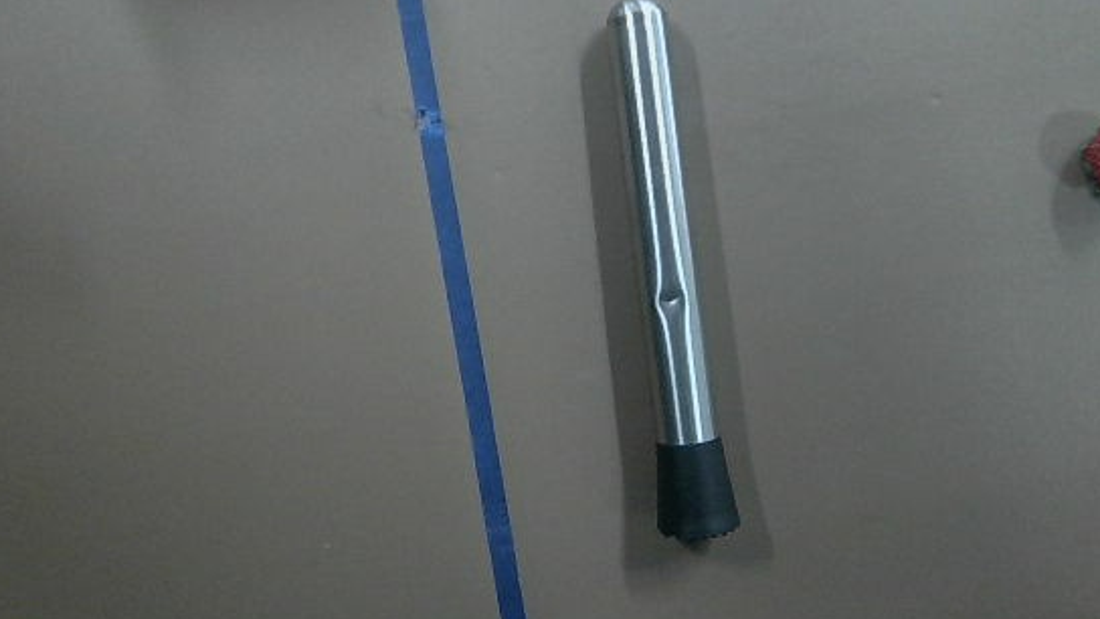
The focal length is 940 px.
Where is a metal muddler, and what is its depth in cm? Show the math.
Pixel: (666, 272)
Edge pixels: (622, 2), (701, 541)
Span in pixels = √((701 − 622)² + (541 − 2)²) = 545 px
True span ≈ 20.8 cm
Distance = focal length × true span / span in pixels = 940 × 20.8 / 545 = 35.9 cm
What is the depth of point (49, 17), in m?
0.365
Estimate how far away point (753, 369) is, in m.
0.383
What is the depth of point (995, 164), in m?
0.391
